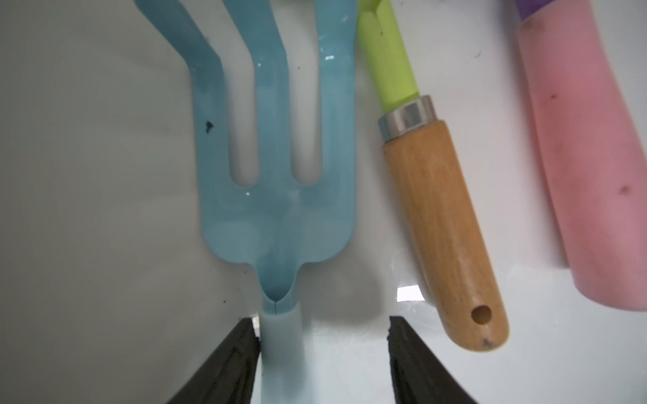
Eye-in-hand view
If I'm looking through this camera, how far away is the surface at (x=372, y=385)?
Roughly 0.112 m
The surface at (x=254, y=142) — depth?
Roughly 0.096 m
The surface at (x=512, y=270) — depth?
Roughly 0.100 m
what is distance between the surface at (x=372, y=385) and the surface at (x=165, y=93)
Roughly 0.158 m
Camera-to-surface at (x=256, y=66) range?
Roughly 0.090 m
How much distance separates the camera from the surface at (x=577, y=383)?
Roughly 0.108 m
What distance separates the surface at (x=298, y=136) from the surface at (x=256, y=66)?
Roughly 0.030 m
From the viewpoint of this shot, is the surface at (x=298, y=136) under 0.2 m away?
Yes
